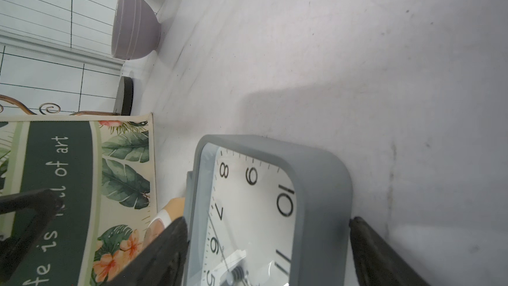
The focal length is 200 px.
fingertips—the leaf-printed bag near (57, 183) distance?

I estimate 0.294 meters.

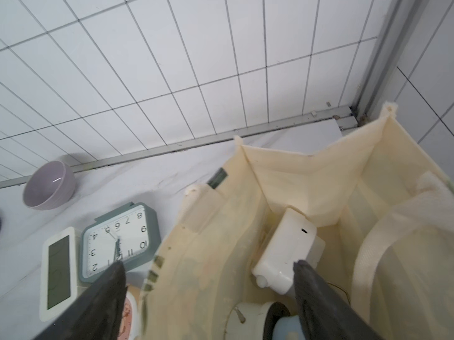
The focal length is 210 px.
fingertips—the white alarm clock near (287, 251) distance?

I estimate 0.169 meters.

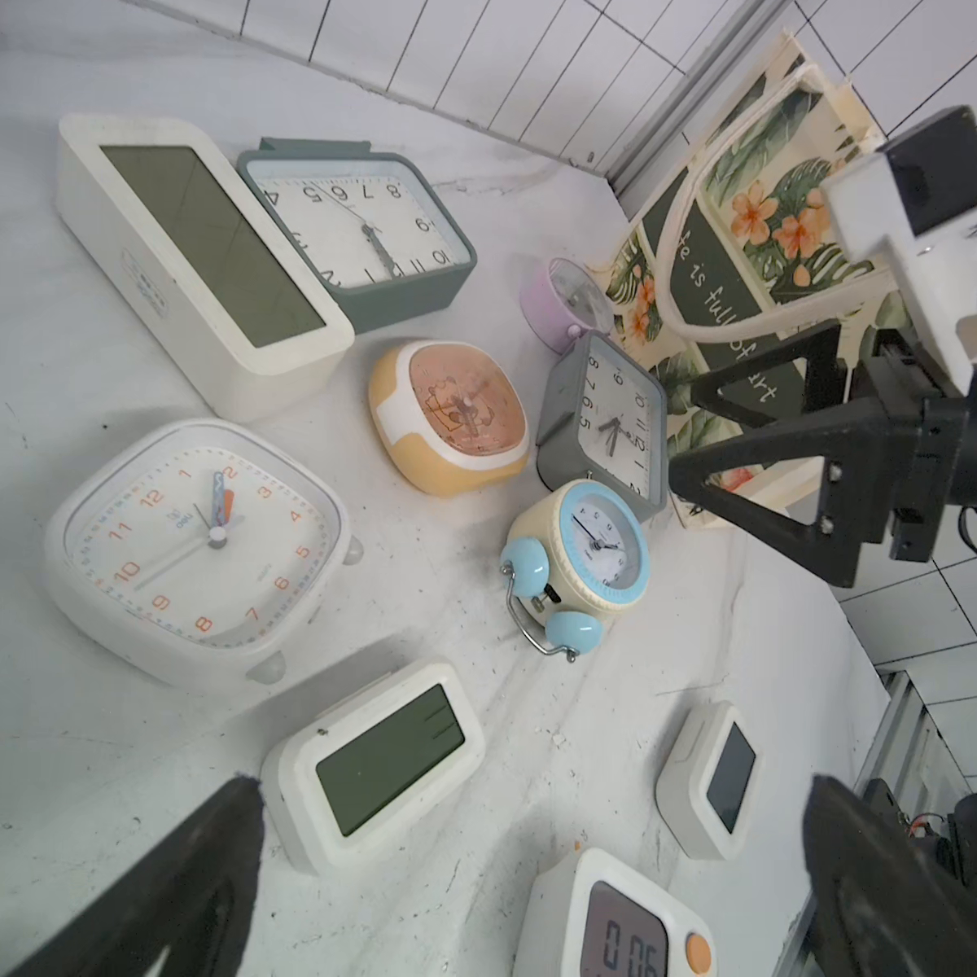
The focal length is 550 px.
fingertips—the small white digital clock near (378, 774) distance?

I estimate 0.153 meters.

